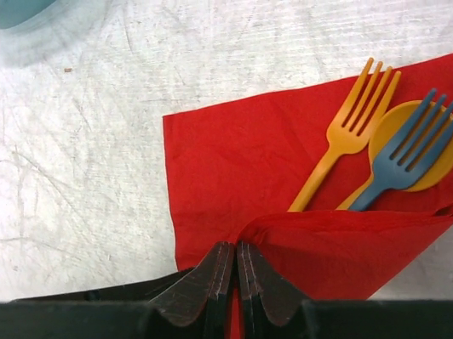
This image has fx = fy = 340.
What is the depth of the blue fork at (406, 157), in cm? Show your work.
True size ≈ 2.3 cm
Endpoints: (387, 141), (425, 172)
Apparent size = √((425 - 387)² + (172 - 141)²) = 49 px
Distance from the camera = focal length · true size / apparent size = 340 · 2.3 / 49 = 16.0 cm
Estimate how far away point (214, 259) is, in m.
0.12
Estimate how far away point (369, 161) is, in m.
0.17
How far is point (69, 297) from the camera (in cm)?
18.5
